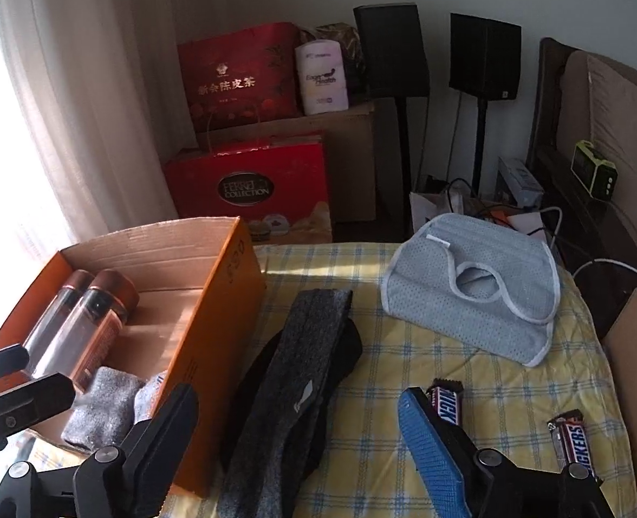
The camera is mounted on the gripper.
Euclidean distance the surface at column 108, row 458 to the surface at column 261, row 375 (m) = 0.223
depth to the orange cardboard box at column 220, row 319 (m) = 0.252
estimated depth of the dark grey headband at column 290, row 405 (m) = 0.236
